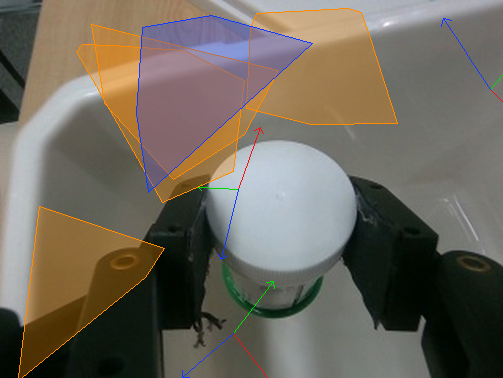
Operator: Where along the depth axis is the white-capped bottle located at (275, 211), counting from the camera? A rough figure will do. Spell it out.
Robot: Eight centimetres.
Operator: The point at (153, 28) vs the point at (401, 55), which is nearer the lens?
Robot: The point at (401, 55).
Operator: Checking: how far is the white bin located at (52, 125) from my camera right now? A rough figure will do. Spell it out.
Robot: Eight centimetres.
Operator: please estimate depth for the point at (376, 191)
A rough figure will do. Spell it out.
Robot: Nine centimetres.
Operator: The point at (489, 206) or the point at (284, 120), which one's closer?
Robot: The point at (284, 120).
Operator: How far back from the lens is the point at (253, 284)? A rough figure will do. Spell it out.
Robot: Nine centimetres.
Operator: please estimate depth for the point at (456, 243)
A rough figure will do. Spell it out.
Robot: Eighteen centimetres.
